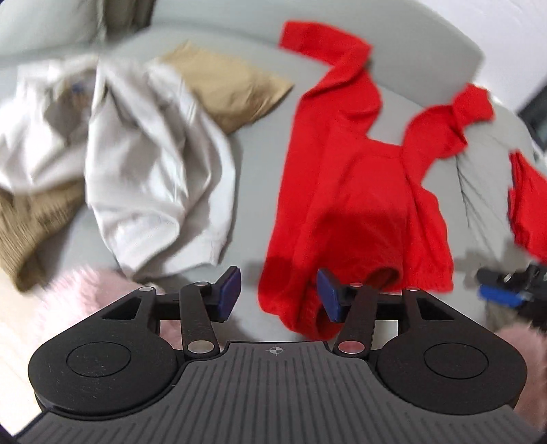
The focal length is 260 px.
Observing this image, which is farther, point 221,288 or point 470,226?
point 470,226

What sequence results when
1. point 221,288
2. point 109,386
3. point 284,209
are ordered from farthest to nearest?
point 284,209, point 221,288, point 109,386

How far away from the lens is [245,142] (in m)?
0.331

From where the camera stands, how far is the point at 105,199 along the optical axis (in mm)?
171

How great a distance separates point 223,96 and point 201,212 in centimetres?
16.8

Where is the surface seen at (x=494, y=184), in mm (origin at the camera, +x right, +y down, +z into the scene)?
(496, -70, 428)

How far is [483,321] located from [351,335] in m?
0.411

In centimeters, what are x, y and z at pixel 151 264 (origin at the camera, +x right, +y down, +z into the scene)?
(-11.9, 4.6, 20.9)

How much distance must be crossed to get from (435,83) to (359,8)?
277 millimetres

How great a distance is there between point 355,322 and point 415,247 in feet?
0.893

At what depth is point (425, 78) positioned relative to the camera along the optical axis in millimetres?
506

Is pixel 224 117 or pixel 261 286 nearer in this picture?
pixel 261 286

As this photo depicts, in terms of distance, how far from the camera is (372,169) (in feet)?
1.183

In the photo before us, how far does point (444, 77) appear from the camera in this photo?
1.613 ft

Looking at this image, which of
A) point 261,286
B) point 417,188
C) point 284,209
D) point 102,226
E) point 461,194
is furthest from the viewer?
point 461,194

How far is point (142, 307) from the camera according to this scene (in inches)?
3.10

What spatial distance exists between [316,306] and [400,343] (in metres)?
0.173

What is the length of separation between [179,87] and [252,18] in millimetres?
411

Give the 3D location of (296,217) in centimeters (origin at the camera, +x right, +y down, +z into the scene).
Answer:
(1.8, 0.3, 28.3)

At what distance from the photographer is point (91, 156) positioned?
0.163 meters

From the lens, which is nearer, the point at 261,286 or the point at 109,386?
the point at 109,386

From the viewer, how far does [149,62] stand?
38.7 cm

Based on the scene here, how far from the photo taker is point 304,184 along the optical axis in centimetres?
31.5
